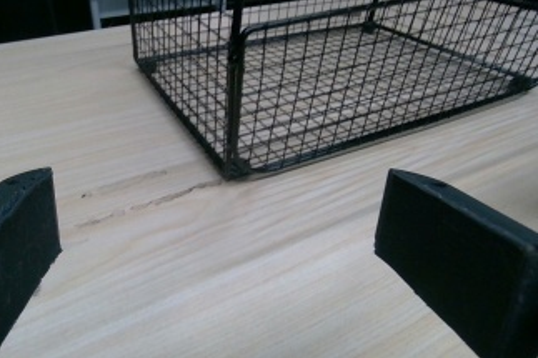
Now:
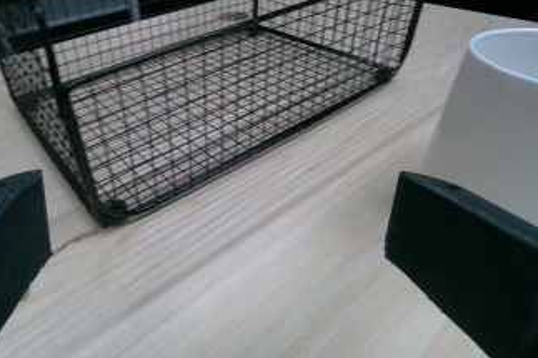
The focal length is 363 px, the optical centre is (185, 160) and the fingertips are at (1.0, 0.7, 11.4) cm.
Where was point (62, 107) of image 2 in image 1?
[235, 50]
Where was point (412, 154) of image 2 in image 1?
out of view
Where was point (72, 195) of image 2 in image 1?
[197, 148]
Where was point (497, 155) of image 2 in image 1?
out of view
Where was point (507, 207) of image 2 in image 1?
out of view
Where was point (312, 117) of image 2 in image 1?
[440, 113]
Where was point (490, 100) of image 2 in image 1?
out of view
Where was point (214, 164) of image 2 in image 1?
[336, 140]
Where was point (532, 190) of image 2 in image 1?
out of view
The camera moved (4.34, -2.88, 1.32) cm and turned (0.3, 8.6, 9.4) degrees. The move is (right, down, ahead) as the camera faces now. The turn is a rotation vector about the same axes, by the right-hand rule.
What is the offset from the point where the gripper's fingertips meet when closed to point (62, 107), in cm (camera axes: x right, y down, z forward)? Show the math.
Same point in image 1: (235, 50)
Lens distortion: small
With the camera's turn undone = (235, 50) rotated by (-0.3, -8.6, -9.4) degrees = (162, 50)
Parallax in x = 162 − 62 = 100 px
Pixels from centre = 162 − 185 = -23 px
Depth = (focal length × move right − pixels from centre × move ahead) / parallax = (363 × 4.34 − (-23) × 1.32) / 100 = (1575.42 − (-30.36)) / 100 = 1605.78 / 100 = 16.1 cm
Right of the camera = (x − centre x) × depth / focal length = (62 − 185) × 16.1 / 363 = -5.5 cm
Down from the camera = (y − centre y) × depth / focal length = (107 − 160) × 16.1 / 363 = -2.4 cm
Offset = (right, down, depth) − fingertips = (-5.5, -2.4, 16.1) − (1.0, 0.7, 11.4) = (-6.5, -3.1, 4.7) cm
Between the fingers? no
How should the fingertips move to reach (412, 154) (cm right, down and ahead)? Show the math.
Same point in image 1: out of view, so can't triangulate
Depth by eye ≈ 26.2 cm
Right of the camera ≈ 16.6 cm
Down from the camera ≈ -0.5 cm
Offset = (right, down, depth) − fingertips = (16.6, -0.5, 26.2) − (1.0, 0.7, 11.4) = (15.6, -1.2, 14.8) cm
Between the fingers? no
